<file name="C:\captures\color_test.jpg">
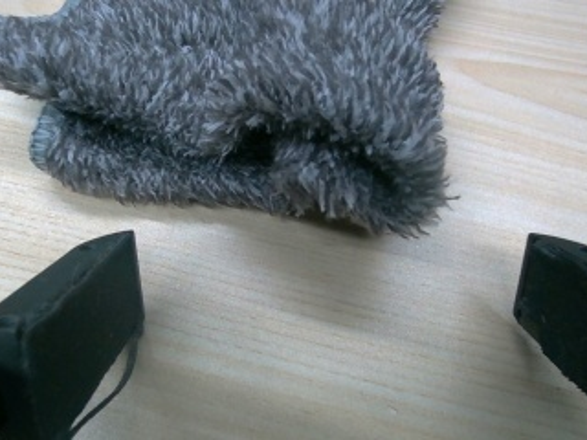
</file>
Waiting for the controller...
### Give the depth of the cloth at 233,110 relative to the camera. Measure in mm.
83

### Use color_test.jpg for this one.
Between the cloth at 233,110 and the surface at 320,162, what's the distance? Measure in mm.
22

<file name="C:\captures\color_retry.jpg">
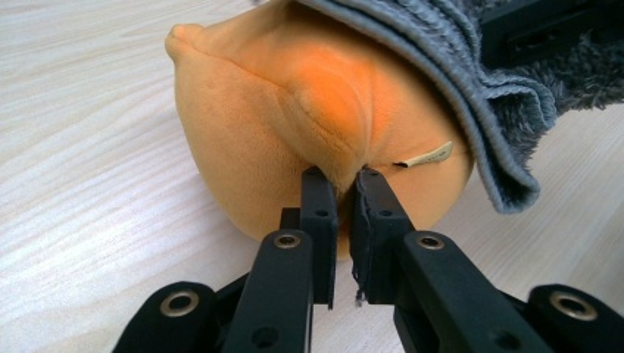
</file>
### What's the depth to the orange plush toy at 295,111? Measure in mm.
91

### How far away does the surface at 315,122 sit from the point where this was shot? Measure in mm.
89

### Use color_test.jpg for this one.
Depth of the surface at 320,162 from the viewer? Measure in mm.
91

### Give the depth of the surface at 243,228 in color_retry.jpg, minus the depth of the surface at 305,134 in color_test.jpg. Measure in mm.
36

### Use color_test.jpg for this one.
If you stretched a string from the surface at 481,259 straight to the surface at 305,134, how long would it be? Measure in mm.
59

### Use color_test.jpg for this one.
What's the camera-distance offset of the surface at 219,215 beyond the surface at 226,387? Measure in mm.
21

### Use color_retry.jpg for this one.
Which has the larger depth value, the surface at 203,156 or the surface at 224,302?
surface at 203,156

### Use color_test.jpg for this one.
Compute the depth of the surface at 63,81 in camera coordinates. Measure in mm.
101

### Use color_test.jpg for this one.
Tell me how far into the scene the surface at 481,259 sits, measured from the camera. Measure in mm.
107

